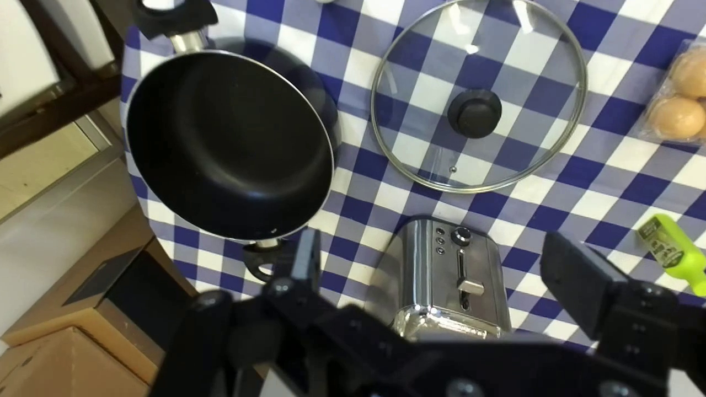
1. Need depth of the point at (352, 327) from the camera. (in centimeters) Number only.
9.2
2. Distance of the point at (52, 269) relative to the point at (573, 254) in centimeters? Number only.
141.6
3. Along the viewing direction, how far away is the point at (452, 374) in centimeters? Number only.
7.6
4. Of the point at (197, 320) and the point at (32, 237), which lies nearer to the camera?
point at (197, 320)
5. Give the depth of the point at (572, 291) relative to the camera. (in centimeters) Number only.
13.8
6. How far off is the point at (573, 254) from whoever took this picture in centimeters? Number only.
13.8
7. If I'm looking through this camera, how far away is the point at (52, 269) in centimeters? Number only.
117.4
